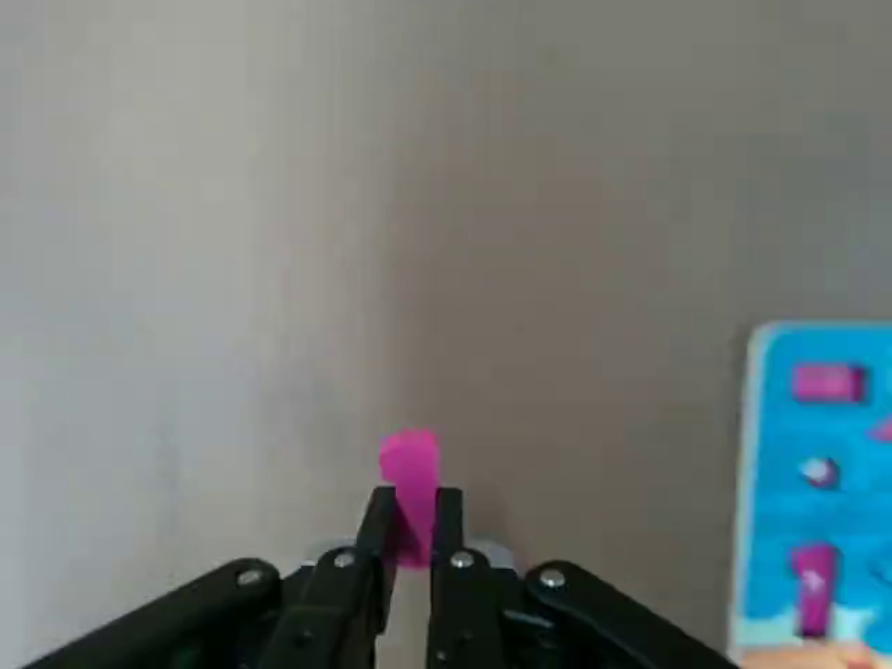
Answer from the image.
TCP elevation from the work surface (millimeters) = 56
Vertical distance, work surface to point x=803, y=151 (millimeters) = 0
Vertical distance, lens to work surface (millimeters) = 202
